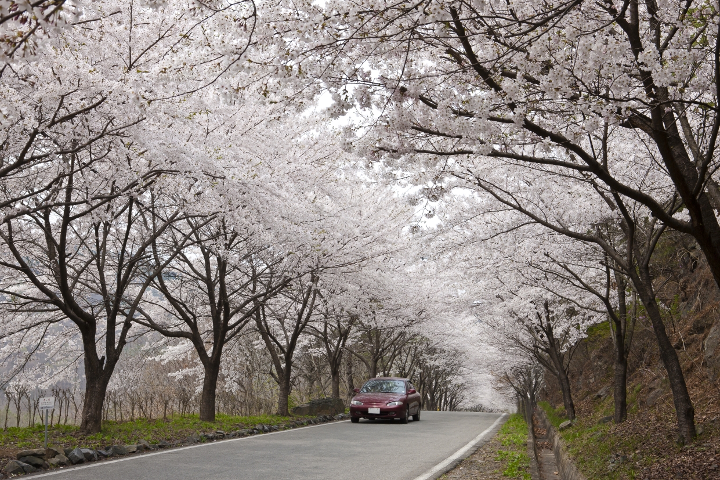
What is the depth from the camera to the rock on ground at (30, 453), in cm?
661.7
